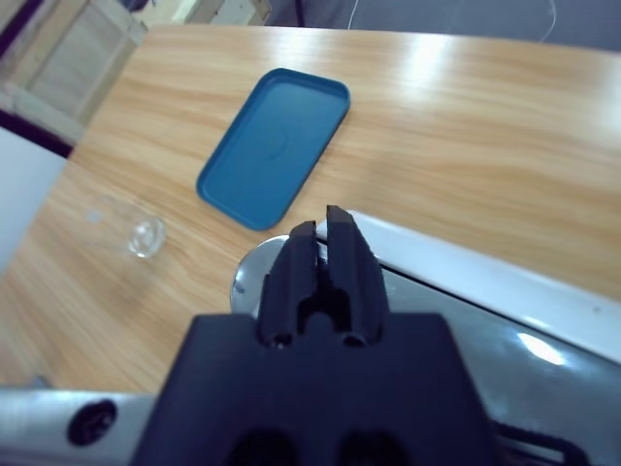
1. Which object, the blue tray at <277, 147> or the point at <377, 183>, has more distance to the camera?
It's the blue tray at <277, 147>.
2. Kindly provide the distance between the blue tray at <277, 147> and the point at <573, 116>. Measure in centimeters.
Approximately 34 cm.
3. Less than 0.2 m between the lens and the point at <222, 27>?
Nope
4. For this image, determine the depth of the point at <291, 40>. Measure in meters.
Around 0.45 m.
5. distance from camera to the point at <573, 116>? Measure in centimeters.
28 cm.
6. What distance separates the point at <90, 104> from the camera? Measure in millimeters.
Around 815 mm.
